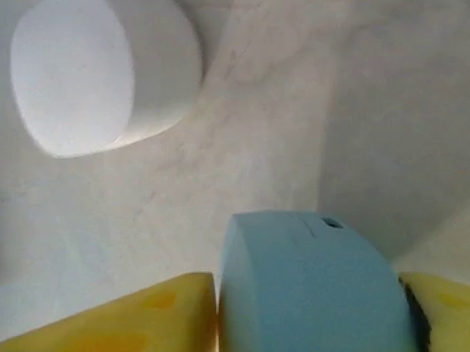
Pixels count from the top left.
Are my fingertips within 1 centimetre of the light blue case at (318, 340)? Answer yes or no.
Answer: no
